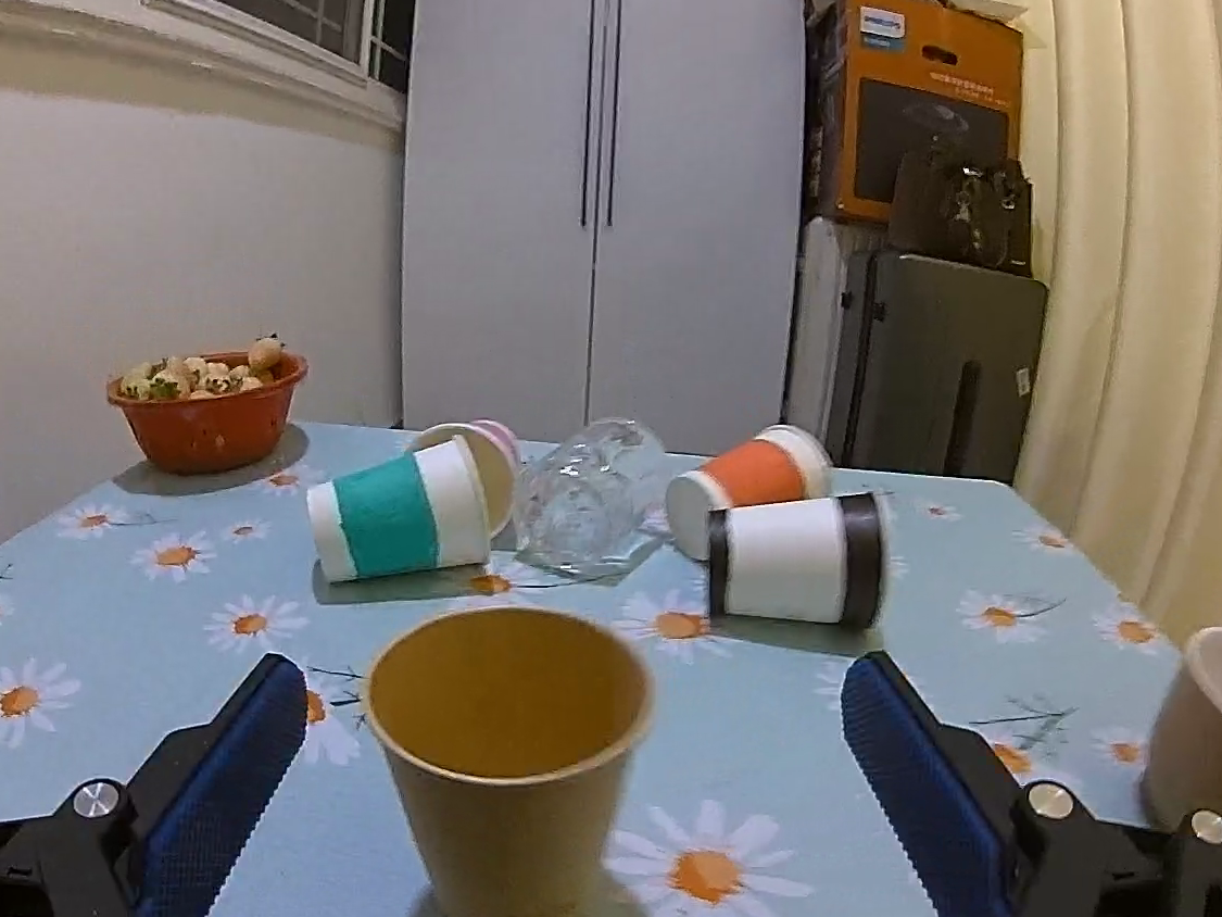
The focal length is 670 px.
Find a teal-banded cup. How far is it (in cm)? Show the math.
Pixel: (417, 509)
Endpoints: (313, 534), (485, 496)
Size in pixels = sqrt((485 - 313)**2 + (534 - 496)**2) = 176 px
Physical size ~ 9.3 cm
Depth = focal length * physical size / size in pixels = 670 * 9.3 / 176 = 35.4 cm
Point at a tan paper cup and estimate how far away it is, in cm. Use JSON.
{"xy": [508, 719], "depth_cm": 18.4}
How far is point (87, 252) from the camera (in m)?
0.652
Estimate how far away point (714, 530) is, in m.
0.326
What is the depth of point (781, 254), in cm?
152.4
